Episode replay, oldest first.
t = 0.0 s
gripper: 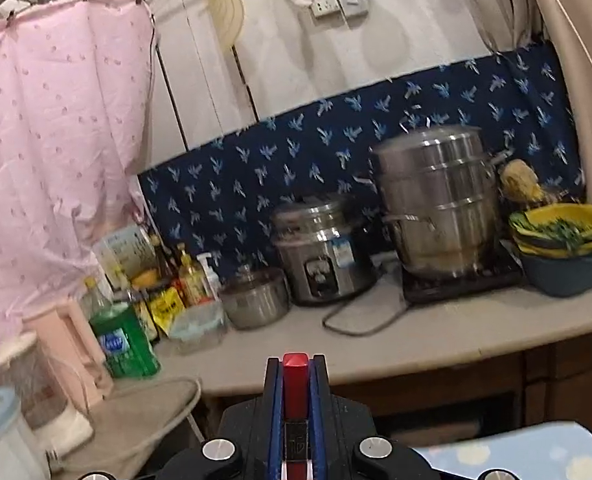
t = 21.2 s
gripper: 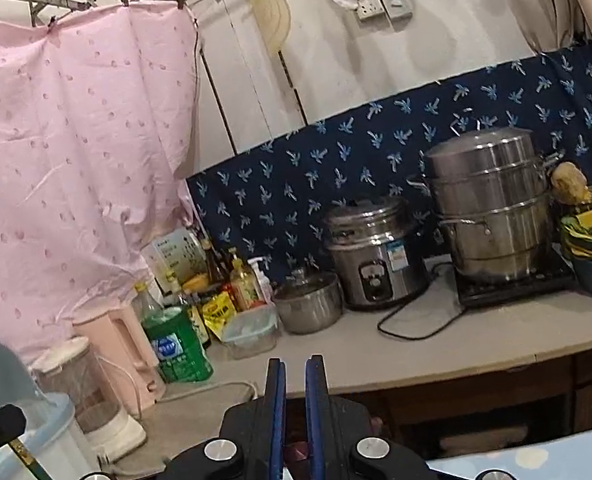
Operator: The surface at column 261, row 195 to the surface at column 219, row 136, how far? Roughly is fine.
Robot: Roughly 30 centimetres.
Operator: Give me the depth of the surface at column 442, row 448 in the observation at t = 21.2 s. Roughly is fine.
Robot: It's 105 centimetres away.
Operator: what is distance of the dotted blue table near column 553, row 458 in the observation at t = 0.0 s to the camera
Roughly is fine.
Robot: 38 centimetres, roughly.
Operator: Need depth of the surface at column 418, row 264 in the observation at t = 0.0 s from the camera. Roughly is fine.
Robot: Approximately 89 centimetres.
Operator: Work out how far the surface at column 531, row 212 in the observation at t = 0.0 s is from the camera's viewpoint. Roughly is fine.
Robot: Roughly 81 centimetres from the viewpoint.
